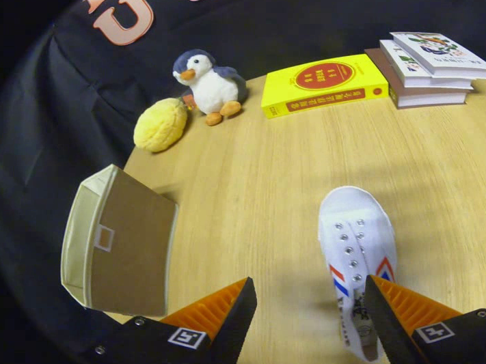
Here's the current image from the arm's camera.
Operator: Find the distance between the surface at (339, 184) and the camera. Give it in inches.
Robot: 12.1 inches
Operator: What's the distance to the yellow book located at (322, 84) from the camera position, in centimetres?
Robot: 39.9 centimetres
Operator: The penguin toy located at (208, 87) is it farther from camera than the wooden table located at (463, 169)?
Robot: yes
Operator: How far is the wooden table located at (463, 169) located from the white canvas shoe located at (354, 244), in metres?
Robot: 0.229 metres
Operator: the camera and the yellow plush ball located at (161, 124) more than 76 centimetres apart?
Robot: no
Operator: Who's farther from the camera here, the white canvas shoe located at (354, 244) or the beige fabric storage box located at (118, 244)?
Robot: the beige fabric storage box
